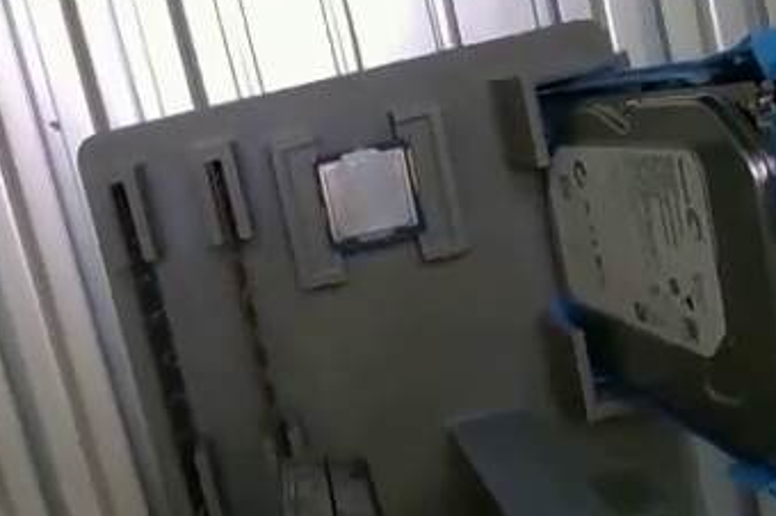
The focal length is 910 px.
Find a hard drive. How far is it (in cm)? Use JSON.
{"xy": [717, 304], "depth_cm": 23.4}
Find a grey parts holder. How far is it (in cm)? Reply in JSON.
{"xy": [327, 250], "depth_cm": 34.0}
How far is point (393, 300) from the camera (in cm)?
35.1
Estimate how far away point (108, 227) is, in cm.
32.5
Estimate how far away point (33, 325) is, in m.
0.360
